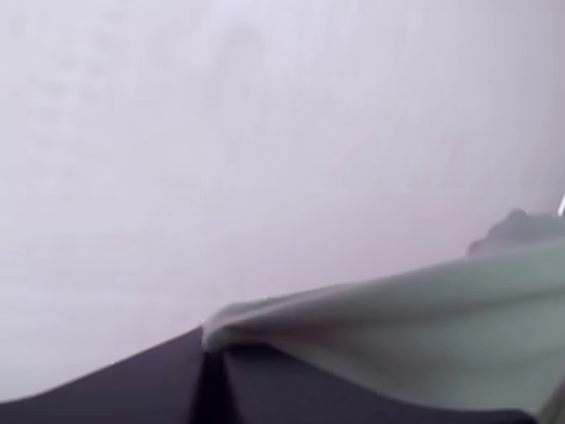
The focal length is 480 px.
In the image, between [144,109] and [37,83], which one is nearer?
[37,83]

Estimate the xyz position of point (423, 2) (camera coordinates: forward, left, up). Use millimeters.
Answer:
(530, -181, 257)

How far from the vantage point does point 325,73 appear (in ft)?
1.60

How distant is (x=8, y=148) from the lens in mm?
342

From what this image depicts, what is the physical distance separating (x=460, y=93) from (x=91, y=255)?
0.52m

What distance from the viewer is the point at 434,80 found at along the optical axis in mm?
587

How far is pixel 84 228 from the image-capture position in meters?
0.41

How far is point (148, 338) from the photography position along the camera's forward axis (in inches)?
19.51

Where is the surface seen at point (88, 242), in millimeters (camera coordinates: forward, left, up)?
(412, 178, -28)

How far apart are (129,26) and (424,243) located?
1.731 feet

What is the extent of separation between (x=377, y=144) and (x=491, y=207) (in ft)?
1.13

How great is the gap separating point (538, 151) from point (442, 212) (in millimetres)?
307

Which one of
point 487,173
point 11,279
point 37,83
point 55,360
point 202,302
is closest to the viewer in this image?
point 37,83

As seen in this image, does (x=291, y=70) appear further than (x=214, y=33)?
Yes

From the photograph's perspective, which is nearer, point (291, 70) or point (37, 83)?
point (37, 83)

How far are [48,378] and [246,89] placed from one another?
1.210ft

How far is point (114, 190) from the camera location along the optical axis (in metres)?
0.41

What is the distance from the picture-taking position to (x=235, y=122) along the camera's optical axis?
450mm

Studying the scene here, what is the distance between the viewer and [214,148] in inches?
17.70

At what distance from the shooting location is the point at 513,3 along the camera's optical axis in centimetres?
63.2

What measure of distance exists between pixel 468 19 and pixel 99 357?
635 millimetres

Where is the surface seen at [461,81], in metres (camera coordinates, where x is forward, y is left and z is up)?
(0.620, -0.256, 0.181)

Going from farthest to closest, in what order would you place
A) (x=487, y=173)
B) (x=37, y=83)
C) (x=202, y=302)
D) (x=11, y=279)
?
(x=487, y=173)
(x=202, y=302)
(x=11, y=279)
(x=37, y=83)
